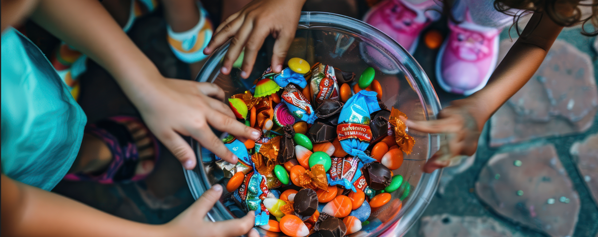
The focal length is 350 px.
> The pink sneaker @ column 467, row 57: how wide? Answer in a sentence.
The width of the pink sneaker @ column 467, row 57 is 3.0 in.
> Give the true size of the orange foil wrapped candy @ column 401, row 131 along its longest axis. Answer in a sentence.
Based on the photo, the length of the orange foil wrapped candy @ column 401, row 131 is estimated at 1.9 in.
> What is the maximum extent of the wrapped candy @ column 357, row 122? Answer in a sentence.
End to end, the wrapped candy @ column 357, row 122 spans about 2.4 in.
